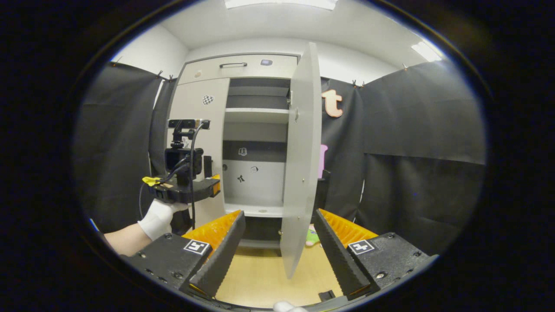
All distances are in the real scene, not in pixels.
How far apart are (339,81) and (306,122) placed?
1269 millimetres

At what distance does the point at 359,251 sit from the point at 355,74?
174.4 cm

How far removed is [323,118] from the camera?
1075 mm

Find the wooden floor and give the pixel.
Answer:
(260, 277)

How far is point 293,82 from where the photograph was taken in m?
0.420

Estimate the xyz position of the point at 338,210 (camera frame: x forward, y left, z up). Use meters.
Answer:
(1.178, -0.589, -0.563)

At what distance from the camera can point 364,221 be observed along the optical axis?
1.023m

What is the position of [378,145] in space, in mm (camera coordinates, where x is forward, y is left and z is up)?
(949, -852, 135)

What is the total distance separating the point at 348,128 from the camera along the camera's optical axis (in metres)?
1.123

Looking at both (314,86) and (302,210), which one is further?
(302,210)

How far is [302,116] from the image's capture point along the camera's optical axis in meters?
0.301

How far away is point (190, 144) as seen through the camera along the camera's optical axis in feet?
1.495

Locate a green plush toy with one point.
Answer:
(309, 236)

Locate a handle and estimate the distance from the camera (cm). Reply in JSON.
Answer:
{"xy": [233, 65], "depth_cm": 43.8}

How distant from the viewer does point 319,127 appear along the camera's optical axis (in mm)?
226

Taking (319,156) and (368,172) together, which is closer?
(319,156)

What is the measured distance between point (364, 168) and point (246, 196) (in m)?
1.082

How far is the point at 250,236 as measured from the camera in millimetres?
624

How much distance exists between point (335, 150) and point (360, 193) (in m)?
0.578
